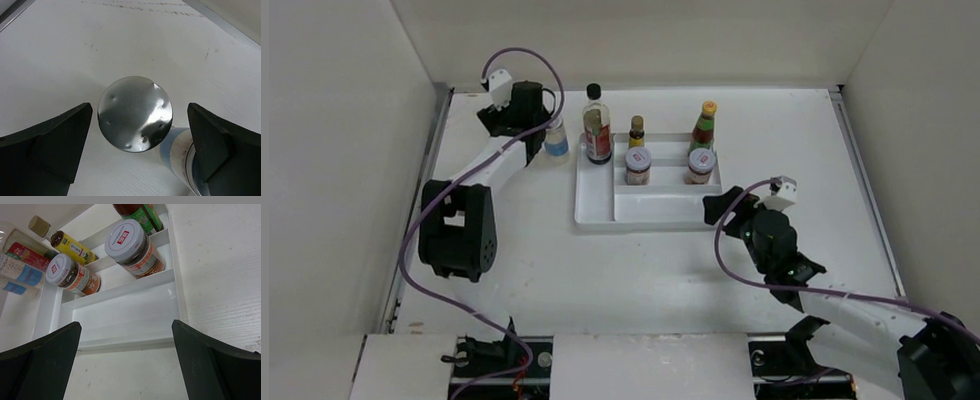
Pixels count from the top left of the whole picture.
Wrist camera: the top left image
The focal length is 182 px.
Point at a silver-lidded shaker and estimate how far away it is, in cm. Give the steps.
Location: (135, 114)
Edges: (103, 93), (166, 135)
Size in pixels = √((166 − 103)² + (135 − 93)²) = 76 px
True size ≈ 5.6 cm
Depth = focal length × true size / size in pixels = 182 × 5.6 / 76 = 13.4 cm
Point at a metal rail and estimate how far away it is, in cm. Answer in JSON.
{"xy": [222, 19], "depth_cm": 34.9}
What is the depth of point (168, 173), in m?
0.27
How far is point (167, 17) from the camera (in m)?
0.33
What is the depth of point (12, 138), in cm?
7.8
